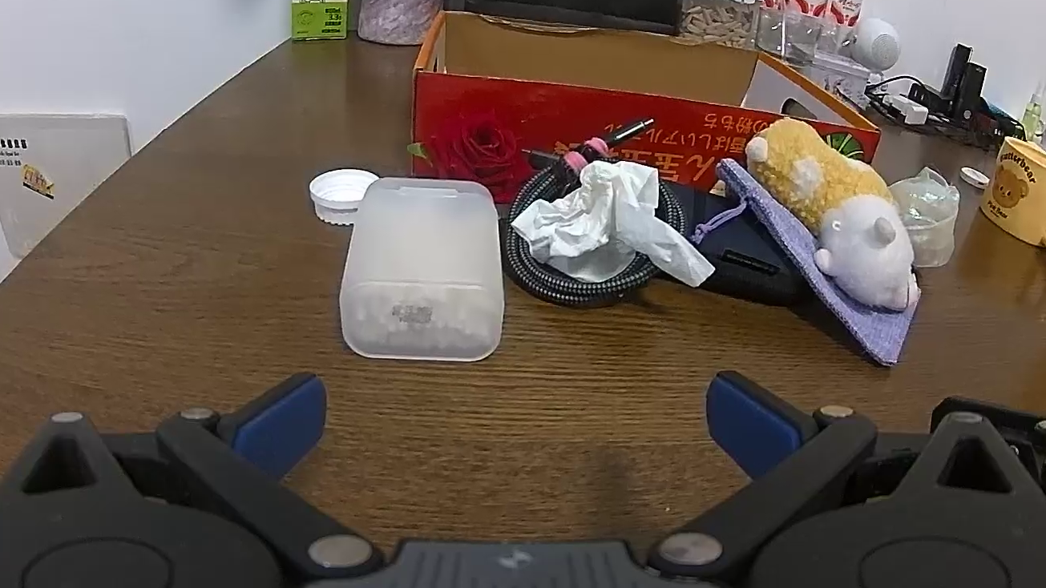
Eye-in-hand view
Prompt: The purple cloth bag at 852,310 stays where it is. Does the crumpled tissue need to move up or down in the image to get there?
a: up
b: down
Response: b

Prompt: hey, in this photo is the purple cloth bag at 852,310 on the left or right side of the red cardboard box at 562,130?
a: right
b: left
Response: a

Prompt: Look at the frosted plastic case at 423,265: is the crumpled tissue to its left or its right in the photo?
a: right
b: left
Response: a

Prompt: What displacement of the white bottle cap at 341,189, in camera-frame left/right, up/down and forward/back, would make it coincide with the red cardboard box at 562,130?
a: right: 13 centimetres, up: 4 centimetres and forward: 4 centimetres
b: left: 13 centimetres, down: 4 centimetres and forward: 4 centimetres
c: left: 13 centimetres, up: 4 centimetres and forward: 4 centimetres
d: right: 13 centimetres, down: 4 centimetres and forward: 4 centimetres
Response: a

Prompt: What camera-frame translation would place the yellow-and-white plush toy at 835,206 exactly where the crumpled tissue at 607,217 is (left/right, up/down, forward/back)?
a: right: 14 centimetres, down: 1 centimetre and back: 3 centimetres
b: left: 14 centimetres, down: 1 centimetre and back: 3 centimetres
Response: b

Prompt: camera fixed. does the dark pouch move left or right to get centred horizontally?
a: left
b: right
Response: a

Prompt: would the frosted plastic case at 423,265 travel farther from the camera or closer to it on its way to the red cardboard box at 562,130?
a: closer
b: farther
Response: b

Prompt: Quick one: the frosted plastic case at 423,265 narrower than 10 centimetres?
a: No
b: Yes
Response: b

